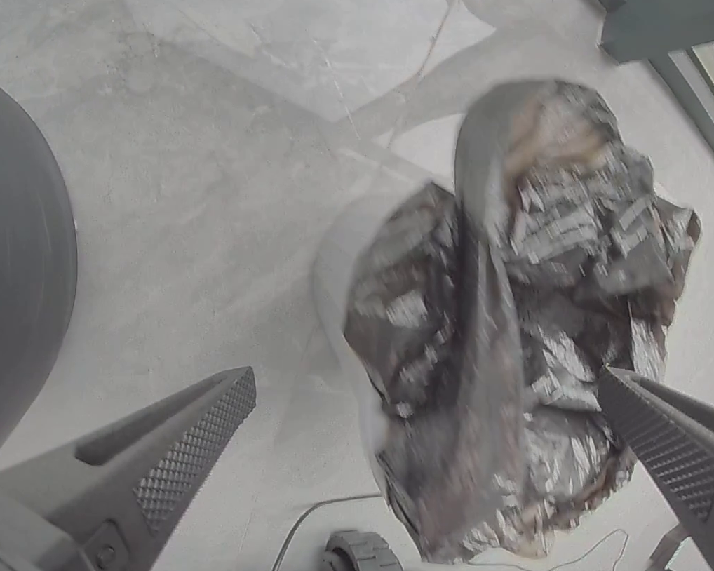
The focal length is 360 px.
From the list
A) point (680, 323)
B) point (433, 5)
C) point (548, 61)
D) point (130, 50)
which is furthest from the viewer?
point (680, 323)

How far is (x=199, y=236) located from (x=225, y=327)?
9.2cm

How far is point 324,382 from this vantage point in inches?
16.11

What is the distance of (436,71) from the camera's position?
0.35 m

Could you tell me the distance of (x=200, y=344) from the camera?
0.36 metres

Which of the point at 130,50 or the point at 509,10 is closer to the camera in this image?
the point at 130,50

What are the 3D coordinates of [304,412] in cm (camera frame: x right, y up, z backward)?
(-5.9, -14.1, -41.1)

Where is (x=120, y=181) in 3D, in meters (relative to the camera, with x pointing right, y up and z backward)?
(-0.217, 0.082, -0.296)

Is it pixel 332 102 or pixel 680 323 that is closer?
pixel 332 102

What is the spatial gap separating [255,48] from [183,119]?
0.312 feet

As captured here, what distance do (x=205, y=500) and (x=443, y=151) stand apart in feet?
1.61

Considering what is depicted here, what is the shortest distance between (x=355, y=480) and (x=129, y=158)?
1.438 feet

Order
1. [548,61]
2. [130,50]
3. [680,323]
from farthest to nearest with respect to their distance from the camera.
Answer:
[680,323]
[548,61]
[130,50]

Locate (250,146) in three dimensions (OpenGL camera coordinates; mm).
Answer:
(-103, 124, -322)

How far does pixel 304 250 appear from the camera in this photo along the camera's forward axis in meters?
0.36

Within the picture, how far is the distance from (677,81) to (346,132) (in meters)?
0.69

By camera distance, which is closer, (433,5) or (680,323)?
(433,5)

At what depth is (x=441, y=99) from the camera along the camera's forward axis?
0.36m

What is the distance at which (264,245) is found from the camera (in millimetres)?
352

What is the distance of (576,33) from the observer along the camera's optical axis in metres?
0.40

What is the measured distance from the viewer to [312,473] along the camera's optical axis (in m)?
0.43

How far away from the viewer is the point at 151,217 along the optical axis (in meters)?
0.31

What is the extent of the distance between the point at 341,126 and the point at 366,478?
16.74 inches
